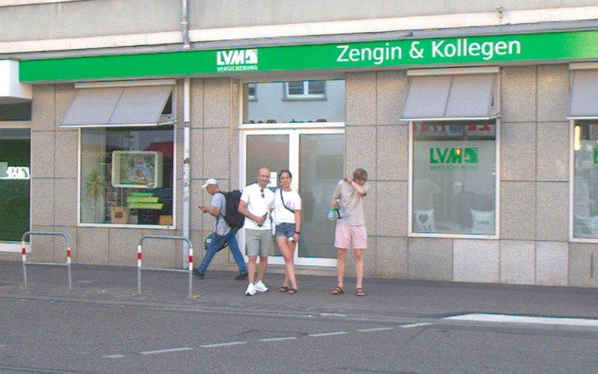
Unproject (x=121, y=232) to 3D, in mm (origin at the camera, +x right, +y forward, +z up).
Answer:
(-3298, 18156, -791)

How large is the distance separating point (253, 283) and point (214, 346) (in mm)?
4269

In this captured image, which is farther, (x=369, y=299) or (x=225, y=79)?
(x=225, y=79)

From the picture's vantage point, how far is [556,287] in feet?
49.7

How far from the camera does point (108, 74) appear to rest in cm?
1780

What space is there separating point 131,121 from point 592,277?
26.9 feet

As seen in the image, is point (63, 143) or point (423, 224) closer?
point (423, 224)

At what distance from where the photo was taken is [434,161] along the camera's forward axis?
627 inches

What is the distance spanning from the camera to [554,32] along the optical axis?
49.7 ft

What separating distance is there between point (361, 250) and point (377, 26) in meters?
3.95

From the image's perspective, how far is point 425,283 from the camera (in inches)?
629

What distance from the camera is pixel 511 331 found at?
11.5 m

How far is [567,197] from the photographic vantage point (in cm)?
1508

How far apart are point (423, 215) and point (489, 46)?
9.15ft

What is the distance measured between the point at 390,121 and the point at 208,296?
4126 mm

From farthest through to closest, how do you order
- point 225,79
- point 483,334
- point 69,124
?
point 69,124
point 225,79
point 483,334

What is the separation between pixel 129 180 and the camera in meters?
18.8

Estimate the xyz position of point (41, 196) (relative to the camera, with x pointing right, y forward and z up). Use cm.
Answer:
(-497, 1884, -18)

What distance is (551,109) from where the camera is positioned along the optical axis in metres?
15.2

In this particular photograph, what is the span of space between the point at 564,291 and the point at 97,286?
24.2 ft

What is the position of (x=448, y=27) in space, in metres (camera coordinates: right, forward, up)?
(2.41, 15.79, 2.43)

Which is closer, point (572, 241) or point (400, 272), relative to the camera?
point (572, 241)

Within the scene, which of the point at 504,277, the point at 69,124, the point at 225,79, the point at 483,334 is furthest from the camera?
the point at 69,124
